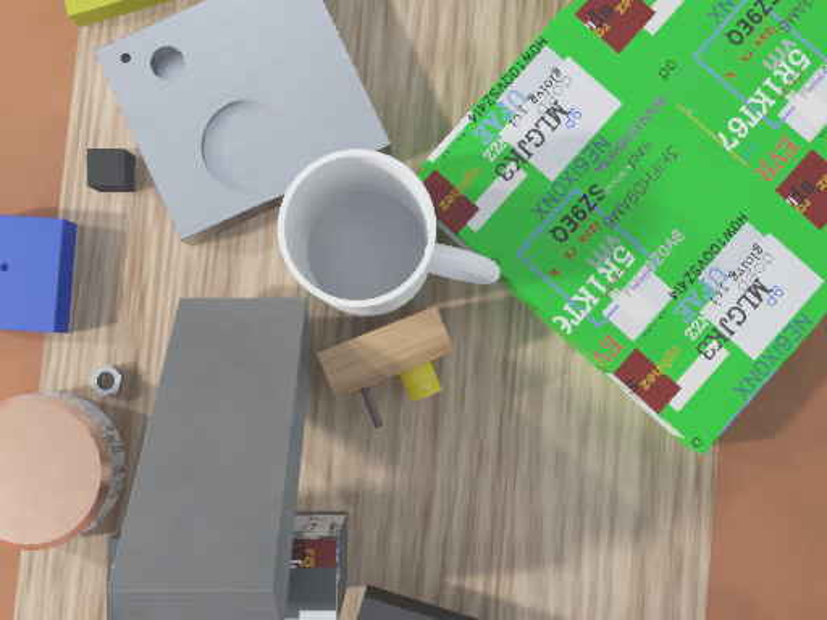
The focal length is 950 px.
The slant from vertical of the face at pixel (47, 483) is 90 degrees.
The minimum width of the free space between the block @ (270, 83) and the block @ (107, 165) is 8 millimeters.
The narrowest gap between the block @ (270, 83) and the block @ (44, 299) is 55 millimeters.
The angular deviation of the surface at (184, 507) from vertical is 48 degrees.
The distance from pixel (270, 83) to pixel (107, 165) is 103 millimeters.
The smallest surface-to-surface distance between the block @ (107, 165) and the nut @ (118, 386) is 101 millimeters.
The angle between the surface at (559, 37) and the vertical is 90 degrees.
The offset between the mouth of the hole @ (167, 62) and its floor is 14 millimeters.
